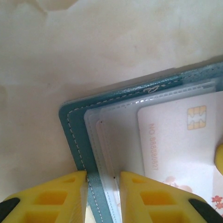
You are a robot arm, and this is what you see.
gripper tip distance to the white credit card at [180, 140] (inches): 1.7
